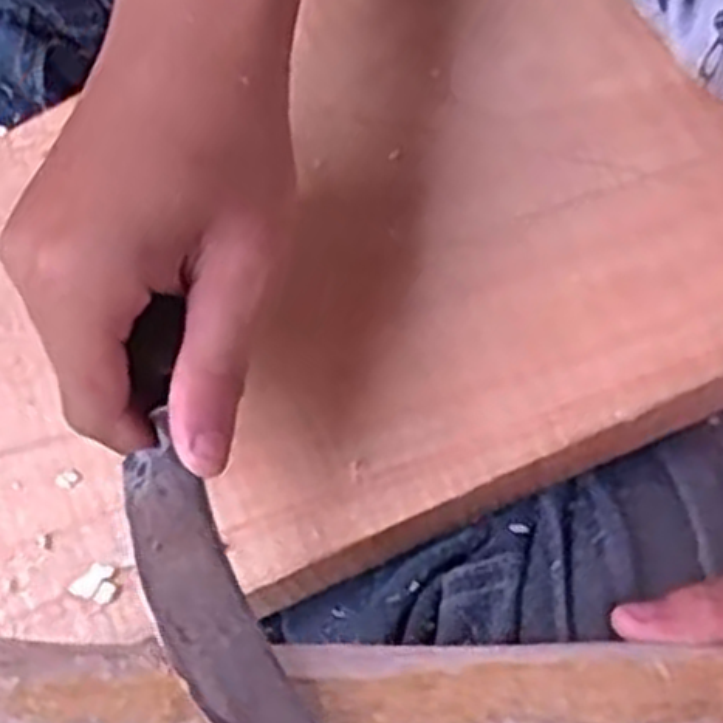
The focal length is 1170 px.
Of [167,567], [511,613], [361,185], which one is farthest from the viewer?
[361,185]

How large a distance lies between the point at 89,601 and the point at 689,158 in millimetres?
230

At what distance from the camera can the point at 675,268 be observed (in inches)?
14.22

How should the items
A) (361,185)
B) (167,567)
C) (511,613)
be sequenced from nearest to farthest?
(167,567) < (511,613) < (361,185)

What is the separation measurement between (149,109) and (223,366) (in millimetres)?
68

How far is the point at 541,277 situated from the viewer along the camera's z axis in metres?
0.367

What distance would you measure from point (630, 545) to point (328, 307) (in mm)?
118

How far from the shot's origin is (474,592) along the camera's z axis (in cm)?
33.3

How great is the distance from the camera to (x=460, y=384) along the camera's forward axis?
35.7cm

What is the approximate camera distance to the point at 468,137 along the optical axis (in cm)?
39.3

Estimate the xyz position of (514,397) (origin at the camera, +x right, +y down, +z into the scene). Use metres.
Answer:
(0.045, 0.011, 0.354)

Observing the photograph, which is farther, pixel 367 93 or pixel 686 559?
pixel 367 93

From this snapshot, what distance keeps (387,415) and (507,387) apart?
36 mm

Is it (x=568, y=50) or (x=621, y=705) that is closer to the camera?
(x=621, y=705)

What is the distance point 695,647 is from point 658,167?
0.483 feet

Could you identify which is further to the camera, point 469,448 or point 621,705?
point 469,448

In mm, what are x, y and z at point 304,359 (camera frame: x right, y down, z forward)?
(-18, 0, 367)

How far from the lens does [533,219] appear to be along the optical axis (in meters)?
0.375

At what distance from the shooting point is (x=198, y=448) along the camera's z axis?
0.979ft

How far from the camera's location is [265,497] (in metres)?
0.355

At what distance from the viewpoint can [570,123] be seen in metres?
0.386

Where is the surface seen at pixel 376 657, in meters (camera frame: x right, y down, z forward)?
(0.004, 0.076, 0.297)

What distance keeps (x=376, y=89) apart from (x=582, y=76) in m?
0.069
